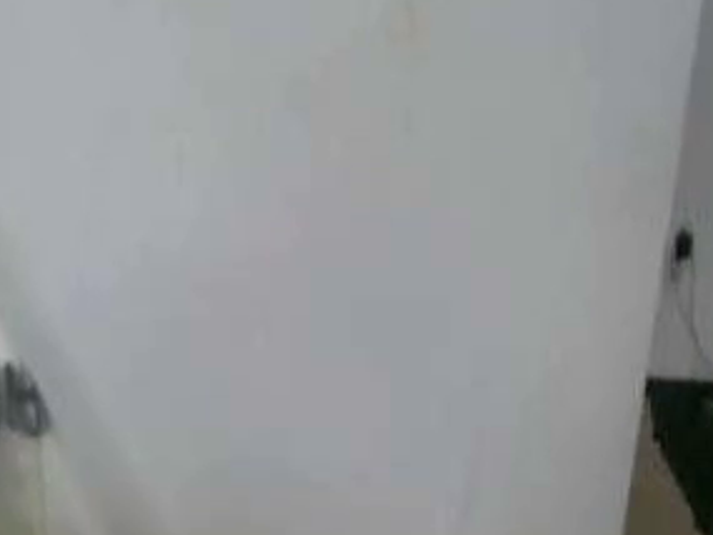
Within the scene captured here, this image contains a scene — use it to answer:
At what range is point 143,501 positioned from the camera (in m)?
0.51

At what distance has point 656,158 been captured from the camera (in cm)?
58.1

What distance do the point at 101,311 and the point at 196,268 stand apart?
6.3cm

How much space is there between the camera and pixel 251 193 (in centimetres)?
51.0

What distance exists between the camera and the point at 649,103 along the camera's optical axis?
22.69 inches

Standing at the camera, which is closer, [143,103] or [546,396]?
[143,103]

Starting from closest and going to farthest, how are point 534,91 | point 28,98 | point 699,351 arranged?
point 28,98 < point 534,91 < point 699,351

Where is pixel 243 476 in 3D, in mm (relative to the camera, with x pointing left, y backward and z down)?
(74, -523, 103)

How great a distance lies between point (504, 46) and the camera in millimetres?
545

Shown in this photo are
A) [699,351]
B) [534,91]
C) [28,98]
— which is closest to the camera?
[28,98]

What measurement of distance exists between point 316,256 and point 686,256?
244.0 cm

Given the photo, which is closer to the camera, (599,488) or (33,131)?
(33,131)

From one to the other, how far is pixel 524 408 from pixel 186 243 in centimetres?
24.4

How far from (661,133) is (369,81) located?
0.20 metres

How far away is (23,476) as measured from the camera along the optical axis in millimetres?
440

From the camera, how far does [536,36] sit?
55.0 centimetres

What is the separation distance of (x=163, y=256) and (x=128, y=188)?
0.04m

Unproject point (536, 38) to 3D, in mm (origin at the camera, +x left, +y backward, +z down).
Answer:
(-110, -551, -106)

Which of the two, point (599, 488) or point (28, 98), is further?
point (599, 488)

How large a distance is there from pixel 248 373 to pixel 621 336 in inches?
10.06

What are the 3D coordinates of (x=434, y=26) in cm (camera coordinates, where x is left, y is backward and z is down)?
(-4.5, -53.2, -11.0)

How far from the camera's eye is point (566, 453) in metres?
0.58

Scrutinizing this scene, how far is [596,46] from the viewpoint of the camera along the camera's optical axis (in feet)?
1.84
